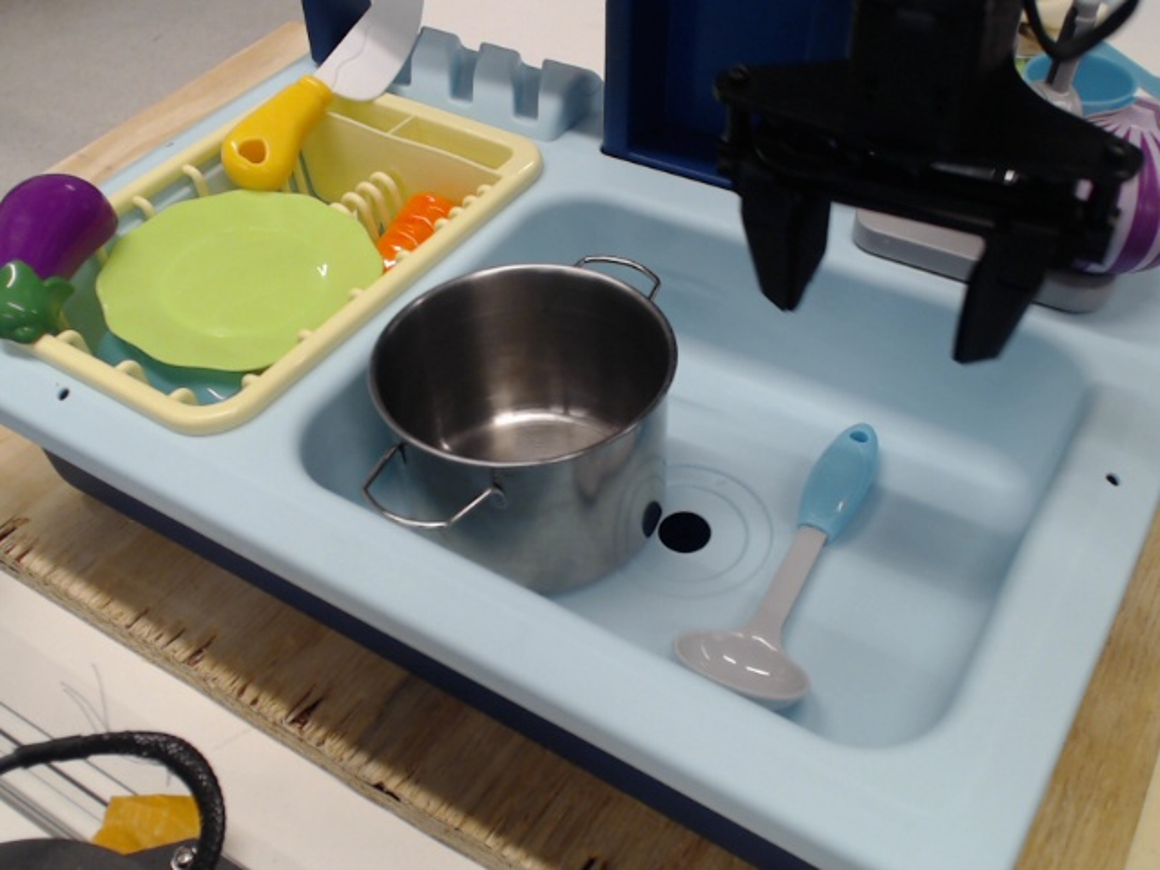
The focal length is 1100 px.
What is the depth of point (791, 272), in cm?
30.7
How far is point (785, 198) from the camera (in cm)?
28.3
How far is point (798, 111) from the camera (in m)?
0.270
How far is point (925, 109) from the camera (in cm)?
24.7
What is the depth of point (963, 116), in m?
0.245
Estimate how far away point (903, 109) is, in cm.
25.0
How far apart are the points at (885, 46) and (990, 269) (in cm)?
6.3
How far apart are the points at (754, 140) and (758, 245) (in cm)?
3.0
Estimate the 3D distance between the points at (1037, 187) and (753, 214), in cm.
7.0
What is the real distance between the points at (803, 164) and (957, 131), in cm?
4.6
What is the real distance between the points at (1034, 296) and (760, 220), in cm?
7.1
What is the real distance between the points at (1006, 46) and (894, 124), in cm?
3.6
